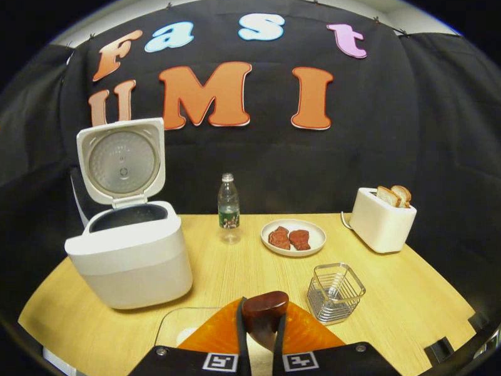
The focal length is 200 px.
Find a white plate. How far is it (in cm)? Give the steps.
Location: (290, 223)
Edge pixels: (261, 238), (326, 238)
Span in the image = 326 - 261 = 65 px
True span ≈ 19.5 cm
Depth = focal length * true span / span in the image = 200 * 19.5 / 65 = 60.0 cm
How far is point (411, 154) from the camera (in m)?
0.709
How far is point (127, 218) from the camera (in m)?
0.457
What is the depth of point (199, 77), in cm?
56.0
